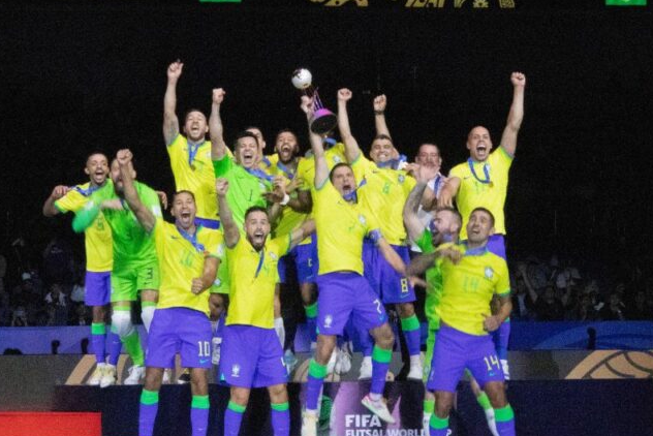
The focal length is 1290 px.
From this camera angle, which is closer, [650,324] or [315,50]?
[650,324]

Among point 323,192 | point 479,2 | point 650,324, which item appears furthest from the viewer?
point 479,2

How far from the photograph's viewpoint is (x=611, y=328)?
1486cm

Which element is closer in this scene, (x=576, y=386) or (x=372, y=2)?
(x=576, y=386)

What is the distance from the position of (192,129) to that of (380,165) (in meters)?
1.56

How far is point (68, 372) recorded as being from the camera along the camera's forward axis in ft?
42.5

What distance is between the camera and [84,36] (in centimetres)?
2089

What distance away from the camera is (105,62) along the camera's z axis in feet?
68.5

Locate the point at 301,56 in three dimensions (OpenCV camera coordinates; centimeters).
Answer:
(-41, -261, 2080)

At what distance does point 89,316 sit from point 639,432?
7.23m

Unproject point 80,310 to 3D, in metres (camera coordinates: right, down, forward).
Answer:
(-2.99, 1.12, 15.85)

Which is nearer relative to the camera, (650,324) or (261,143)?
(261,143)

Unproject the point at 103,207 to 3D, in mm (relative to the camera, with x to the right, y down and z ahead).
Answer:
(-1764, -87, 10300)

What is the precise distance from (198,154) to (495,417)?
10.9 ft

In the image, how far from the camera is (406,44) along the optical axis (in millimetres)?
20667

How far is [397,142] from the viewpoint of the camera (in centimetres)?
1944

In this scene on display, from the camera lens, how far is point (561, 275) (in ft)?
57.6

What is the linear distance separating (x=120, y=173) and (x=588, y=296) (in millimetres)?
8038

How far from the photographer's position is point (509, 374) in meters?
12.7

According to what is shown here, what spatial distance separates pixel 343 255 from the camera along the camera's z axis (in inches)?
384

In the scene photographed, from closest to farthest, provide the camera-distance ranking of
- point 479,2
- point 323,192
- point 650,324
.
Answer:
point 323,192 → point 650,324 → point 479,2

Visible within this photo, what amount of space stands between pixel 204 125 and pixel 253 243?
1.51 meters

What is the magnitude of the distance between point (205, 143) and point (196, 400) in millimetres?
2338
